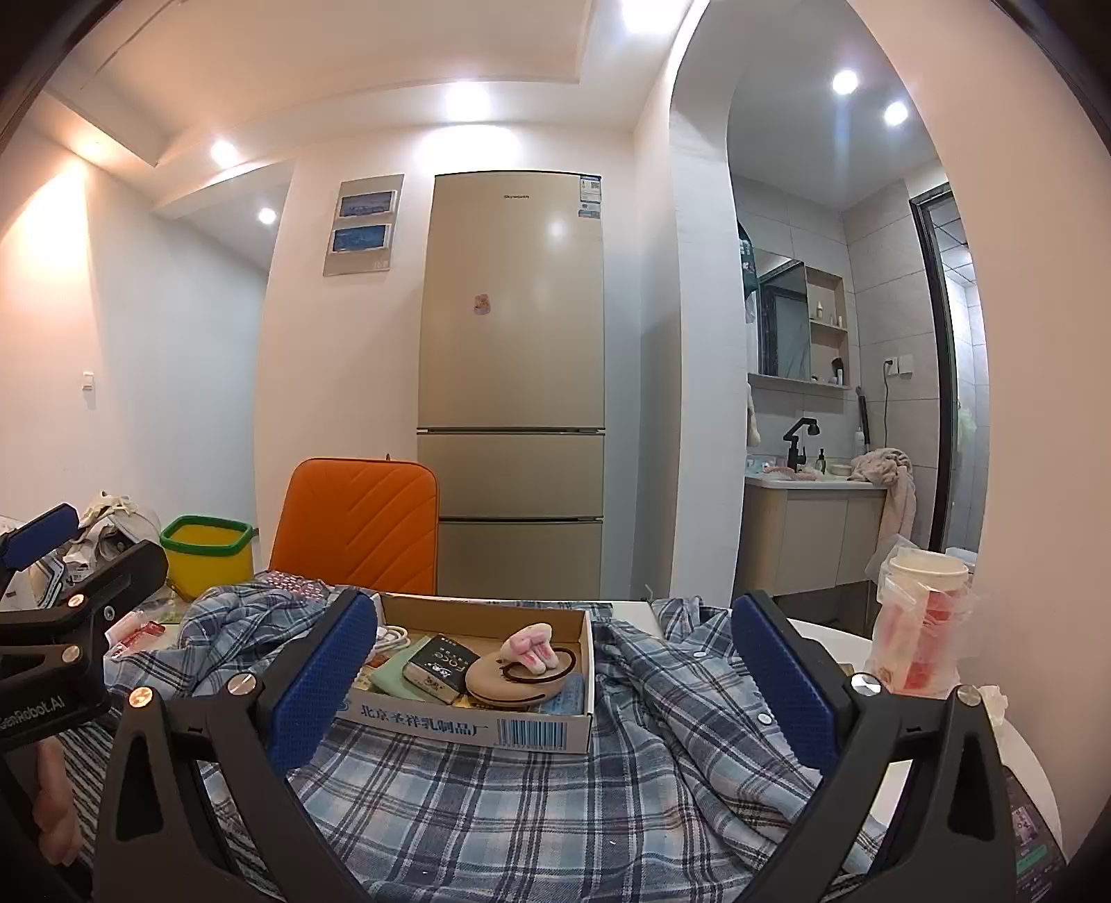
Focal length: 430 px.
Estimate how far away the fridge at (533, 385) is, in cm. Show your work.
Real span: about 51.0 cm
Edge pixels: (419, 385), (603, 385)
Apparent span = 603 - 419 = 184 px
Depth = focal length * real span / apparent span = 430 * 51.0 / 184 = 119.2 cm
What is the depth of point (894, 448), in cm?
152.8
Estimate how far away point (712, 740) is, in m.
0.228
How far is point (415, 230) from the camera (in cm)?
154.5
